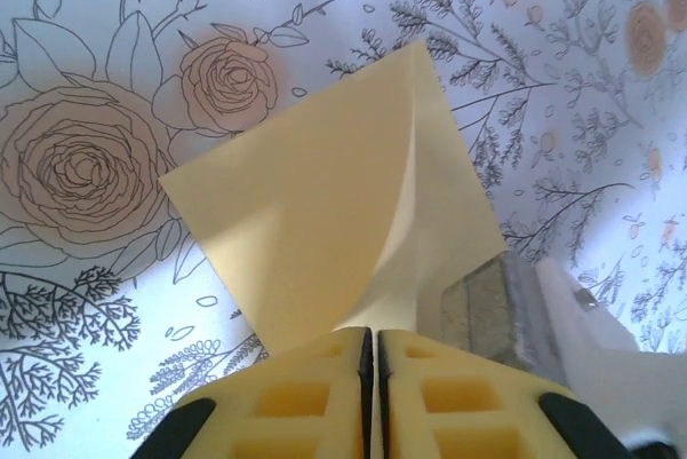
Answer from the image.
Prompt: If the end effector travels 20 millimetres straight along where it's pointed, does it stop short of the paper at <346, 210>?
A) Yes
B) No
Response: A

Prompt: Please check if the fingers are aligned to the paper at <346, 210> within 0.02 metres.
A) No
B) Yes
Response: B

